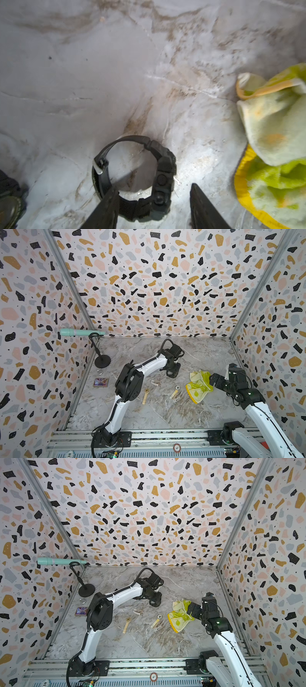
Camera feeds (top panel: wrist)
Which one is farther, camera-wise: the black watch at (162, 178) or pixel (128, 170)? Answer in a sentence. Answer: My answer is pixel (128, 170).
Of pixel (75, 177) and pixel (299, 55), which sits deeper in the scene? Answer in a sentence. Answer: Pixel (299, 55) is further away.
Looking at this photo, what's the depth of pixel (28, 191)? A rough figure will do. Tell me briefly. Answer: About 13 cm.
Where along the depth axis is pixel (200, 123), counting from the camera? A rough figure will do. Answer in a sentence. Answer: That's 15 cm.
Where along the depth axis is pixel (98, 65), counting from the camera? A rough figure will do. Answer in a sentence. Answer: I'd say 13 cm.
